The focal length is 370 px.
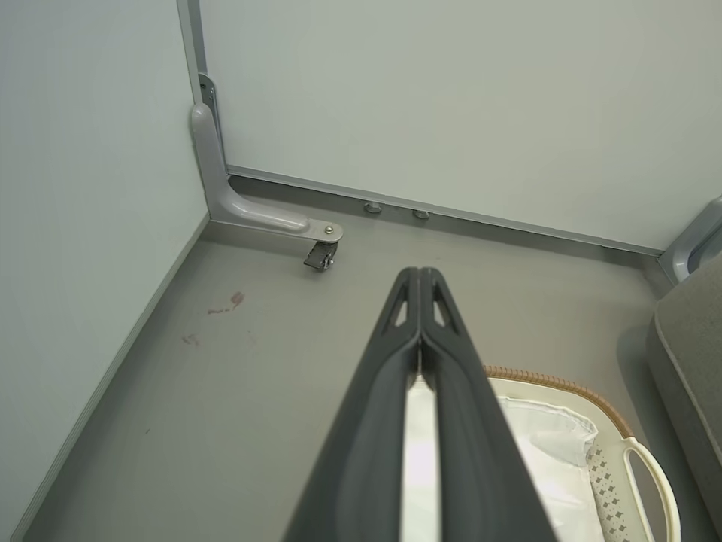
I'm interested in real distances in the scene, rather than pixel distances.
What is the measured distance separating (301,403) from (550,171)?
0.568 m

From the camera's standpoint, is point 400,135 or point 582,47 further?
point 400,135

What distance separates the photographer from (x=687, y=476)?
1.603 feet

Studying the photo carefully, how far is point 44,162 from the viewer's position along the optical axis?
11.69 inches

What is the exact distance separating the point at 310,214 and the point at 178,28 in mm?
388

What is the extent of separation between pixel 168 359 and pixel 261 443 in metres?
0.175

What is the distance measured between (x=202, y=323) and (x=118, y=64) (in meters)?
0.347

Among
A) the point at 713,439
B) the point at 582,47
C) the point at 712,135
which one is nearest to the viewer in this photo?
the point at 713,439

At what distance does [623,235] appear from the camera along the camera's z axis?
717 millimetres

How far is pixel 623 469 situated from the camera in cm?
36.9

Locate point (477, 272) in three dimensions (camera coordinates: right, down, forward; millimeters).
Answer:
(235, 3, 717)

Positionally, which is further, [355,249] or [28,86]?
[355,249]

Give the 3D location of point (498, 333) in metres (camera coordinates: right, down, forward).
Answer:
(0.242, 0.110, 0.625)

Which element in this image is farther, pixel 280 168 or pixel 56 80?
pixel 280 168

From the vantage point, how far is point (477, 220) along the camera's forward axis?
729 millimetres

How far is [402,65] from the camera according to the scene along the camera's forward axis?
1.755 feet

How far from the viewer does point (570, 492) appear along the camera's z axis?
0.407 metres

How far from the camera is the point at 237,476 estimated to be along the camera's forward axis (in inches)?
17.72

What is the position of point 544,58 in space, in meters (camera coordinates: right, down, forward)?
(0.270, -0.314, 0.498)

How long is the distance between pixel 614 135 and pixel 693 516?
0.593 metres

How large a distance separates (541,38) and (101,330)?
0.654 metres

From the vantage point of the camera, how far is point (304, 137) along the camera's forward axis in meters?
0.642

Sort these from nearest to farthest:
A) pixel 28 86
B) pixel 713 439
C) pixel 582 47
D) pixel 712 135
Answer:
pixel 28 86 → pixel 713 439 → pixel 582 47 → pixel 712 135
